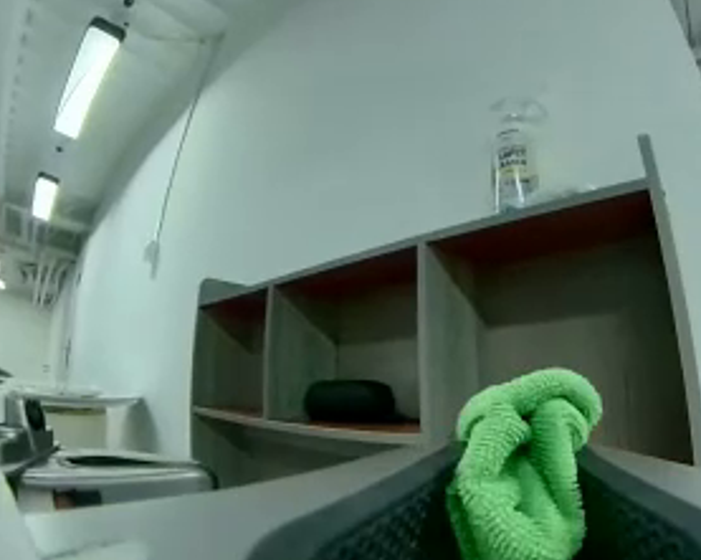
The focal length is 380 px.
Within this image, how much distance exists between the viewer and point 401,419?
1.679ft

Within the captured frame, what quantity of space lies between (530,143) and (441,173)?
0.198 m

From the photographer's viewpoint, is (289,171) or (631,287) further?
(289,171)

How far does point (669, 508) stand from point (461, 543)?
0.052 meters

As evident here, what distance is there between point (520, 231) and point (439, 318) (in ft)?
0.428

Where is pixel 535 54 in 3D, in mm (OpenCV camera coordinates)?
(269, -373, 510)

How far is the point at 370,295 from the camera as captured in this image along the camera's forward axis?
2.188 feet

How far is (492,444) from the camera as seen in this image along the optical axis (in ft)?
0.262

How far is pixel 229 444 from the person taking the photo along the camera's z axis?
849 mm

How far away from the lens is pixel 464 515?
3.24 inches

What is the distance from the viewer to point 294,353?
2.144ft

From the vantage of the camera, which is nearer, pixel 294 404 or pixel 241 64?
pixel 294 404

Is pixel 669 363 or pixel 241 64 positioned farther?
pixel 241 64

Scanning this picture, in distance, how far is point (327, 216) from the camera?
812 mm

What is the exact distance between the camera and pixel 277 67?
128.8cm

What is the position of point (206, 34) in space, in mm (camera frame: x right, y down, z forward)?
(-967, -1407, 2195)

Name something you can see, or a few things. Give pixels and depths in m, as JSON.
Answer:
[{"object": "bunched green cloth", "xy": [517, 535], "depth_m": 0.068}]

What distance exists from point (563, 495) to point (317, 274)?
0.521m
